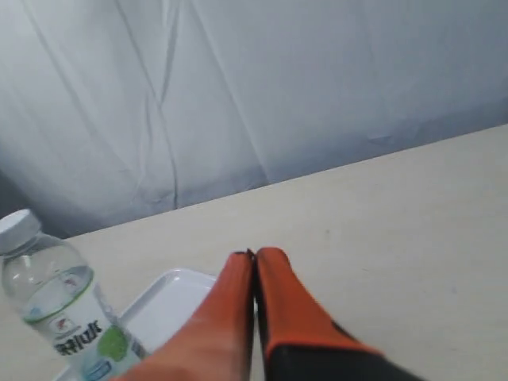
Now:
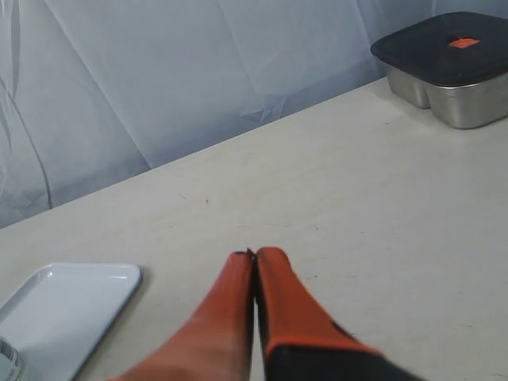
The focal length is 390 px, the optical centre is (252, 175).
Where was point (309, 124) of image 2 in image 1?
[447, 160]
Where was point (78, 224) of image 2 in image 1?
[201, 230]
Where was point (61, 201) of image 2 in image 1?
[185, 202]
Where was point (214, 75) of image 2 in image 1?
[345, 97]
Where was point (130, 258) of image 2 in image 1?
hidden
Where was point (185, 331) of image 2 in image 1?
on the gripper
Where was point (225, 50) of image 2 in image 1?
[360, 73]
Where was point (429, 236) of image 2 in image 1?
out of view
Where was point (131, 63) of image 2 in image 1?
[265, 82]
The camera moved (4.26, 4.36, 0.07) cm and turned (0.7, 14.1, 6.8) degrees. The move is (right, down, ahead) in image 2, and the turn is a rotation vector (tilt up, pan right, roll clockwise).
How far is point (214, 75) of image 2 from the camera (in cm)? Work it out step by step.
Match in image 1: (345, 97)
Lens distortion: small
With the camera's turn undone = (345, 97) rotated by (-0.7, -14.1, -6.8) degrees = (238, 99)
Shift in x = 238 - 214 = 24 px
Pixels from centre = 238 - 252 = -14 px
Depth = (focal length * move right - pixels from centre * move ahead) / shift = (390 * 4.26 - (-14) * 0.07) / 24 = (1661.4 - (-0.98)) / 24 = 1662.38 / 24 = 69.3 cm
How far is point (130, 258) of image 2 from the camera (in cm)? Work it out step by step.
Match in image 1: hidden, so can't triangulate
Estimated depth: about 49.6 cm
